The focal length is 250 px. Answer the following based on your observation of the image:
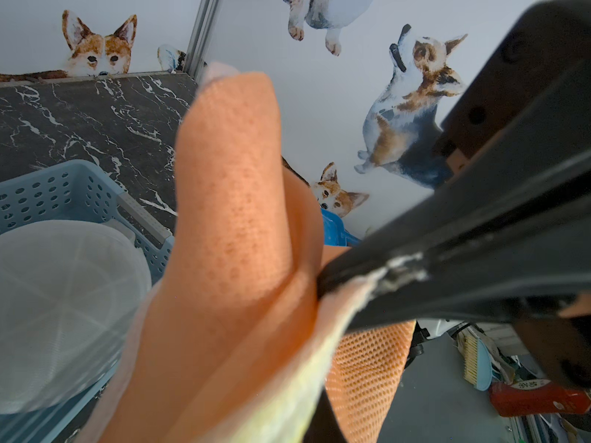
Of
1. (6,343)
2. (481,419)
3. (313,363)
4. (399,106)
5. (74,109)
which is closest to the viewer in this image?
(313,363)

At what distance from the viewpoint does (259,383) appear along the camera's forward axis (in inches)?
2.53

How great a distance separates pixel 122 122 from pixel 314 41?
45.1 cm

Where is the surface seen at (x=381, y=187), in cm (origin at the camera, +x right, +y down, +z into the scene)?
(23.2, -8.6, 67.1)

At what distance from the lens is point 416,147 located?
1.938ft

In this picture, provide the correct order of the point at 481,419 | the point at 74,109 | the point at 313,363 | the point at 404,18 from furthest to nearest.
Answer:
the point at 481,419, the point at 404,18, the point at 74,109, the point at 313,363

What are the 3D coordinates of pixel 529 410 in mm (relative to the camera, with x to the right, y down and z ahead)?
(559, 421, 609)

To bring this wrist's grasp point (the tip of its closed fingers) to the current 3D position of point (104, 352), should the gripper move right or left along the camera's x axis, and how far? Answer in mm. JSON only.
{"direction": "left", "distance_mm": 208}

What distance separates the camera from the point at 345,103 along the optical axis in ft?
2.00

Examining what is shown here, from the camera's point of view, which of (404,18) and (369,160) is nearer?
(404,18)

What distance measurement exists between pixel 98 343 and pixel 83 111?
39.7cm

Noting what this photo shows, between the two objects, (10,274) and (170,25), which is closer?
(10,274)

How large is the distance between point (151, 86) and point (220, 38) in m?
0.23

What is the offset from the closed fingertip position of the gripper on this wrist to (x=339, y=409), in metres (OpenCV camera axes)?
(0.019, 0.020, 0.002)

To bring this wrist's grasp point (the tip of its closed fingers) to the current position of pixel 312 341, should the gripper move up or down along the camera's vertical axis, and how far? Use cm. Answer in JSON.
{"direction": "up", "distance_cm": 1.7}

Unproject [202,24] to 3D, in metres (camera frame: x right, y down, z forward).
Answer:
(-0.244, -0.488, 0.639)

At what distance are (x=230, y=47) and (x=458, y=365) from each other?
39.81 inches

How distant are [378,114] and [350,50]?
0.480 ft

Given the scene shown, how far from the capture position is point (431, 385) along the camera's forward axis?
0.58 meters

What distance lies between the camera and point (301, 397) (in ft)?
0.20

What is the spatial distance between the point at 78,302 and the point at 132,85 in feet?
1.59

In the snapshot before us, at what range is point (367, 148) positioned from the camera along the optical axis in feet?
2.10

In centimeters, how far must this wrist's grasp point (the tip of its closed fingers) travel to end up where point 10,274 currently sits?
28.1

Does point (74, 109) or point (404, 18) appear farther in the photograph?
point (404, 18)

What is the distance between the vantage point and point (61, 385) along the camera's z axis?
23.9cm

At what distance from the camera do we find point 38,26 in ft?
1.30

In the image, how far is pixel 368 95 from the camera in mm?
582
